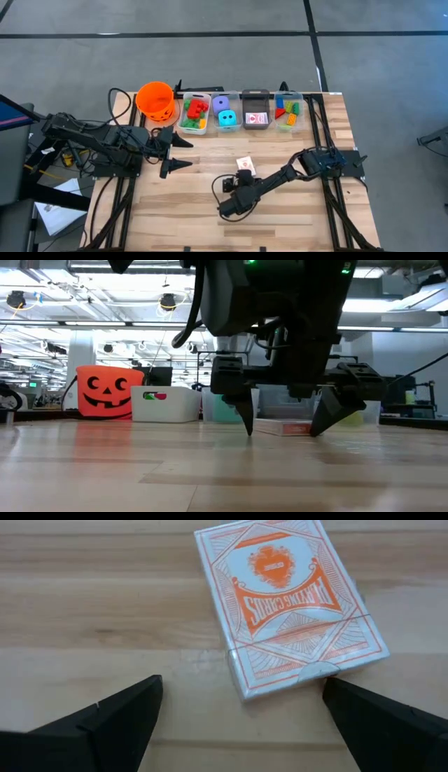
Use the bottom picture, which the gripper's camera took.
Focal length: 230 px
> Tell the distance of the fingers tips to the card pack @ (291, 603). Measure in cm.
~4.3 centimeters.
